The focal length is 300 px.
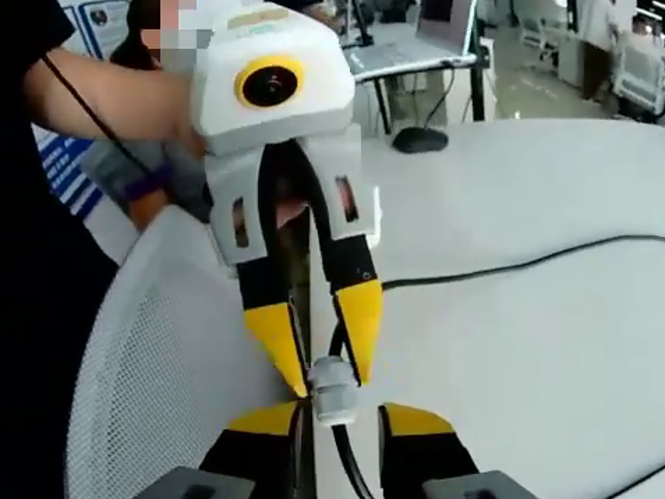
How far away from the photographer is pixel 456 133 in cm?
52.2

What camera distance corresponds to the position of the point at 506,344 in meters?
0.24

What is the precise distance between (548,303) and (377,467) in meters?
0.23

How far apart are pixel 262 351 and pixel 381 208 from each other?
249mm

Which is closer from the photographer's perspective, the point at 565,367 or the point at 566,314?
the point at 565,367

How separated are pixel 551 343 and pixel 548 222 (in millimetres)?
178

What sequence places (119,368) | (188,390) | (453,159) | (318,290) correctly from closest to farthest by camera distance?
(119,368) < (188,390) < (318,290) < (453,159)

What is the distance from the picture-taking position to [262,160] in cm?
14.9

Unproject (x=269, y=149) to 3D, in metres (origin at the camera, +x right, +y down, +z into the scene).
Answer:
(-0.034, -0.055, 0.155)

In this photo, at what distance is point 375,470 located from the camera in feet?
0.63

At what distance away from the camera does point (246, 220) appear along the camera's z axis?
0.14 metres

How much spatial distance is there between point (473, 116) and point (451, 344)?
646mm

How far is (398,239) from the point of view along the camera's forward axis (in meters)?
0.37

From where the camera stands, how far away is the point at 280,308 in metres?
0.13

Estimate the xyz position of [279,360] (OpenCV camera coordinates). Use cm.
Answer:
(-2.4, 5.0, 12.5)

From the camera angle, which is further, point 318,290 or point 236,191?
point 318,290

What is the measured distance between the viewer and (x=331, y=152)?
0.487 ft
